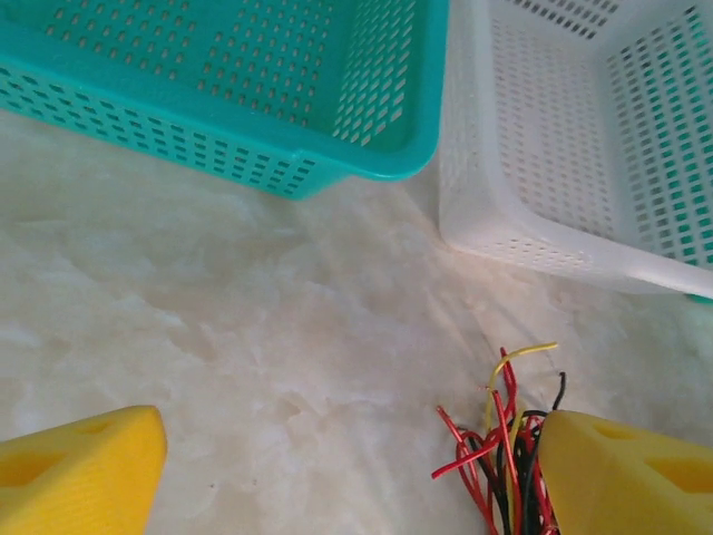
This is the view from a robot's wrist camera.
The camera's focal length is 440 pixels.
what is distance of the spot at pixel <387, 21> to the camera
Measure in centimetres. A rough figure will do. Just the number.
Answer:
29
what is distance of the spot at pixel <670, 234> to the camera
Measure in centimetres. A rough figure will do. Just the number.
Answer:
36
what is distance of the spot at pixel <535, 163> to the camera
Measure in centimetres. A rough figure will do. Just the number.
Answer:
38
